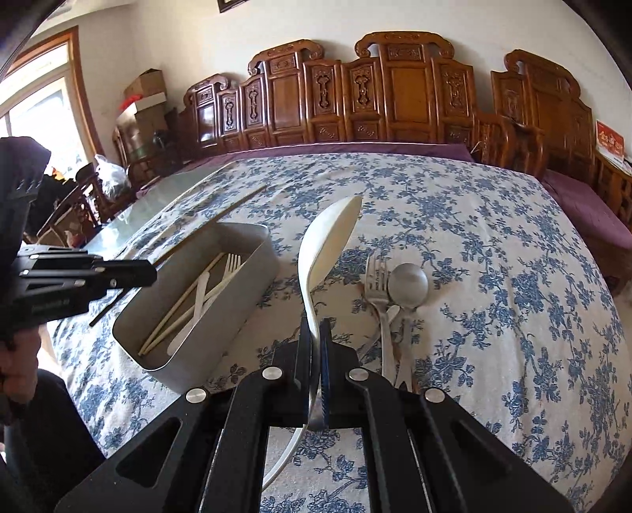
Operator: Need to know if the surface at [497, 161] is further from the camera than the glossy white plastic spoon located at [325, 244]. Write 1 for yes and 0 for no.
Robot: 1
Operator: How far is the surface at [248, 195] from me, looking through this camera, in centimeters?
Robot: 51.1 cm
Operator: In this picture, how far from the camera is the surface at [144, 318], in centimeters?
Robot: 24.0 cm
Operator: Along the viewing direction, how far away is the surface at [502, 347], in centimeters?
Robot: 16.9 cm
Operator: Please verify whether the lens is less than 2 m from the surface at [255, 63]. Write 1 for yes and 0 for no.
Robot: 1
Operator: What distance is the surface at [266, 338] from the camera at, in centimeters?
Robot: 23.1 cm
